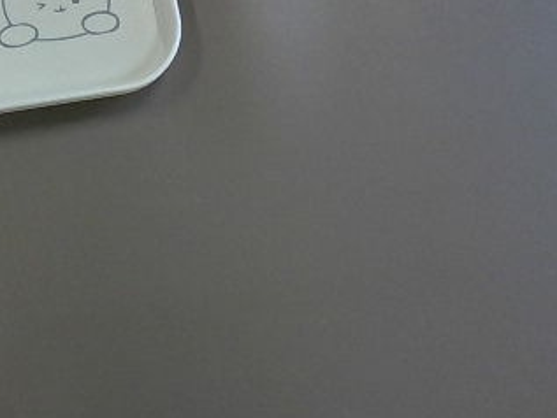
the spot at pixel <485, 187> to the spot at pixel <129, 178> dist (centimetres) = 18.0
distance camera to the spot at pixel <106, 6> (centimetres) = 40.5
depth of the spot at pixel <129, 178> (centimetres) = 39.1
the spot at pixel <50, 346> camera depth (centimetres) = 36.8
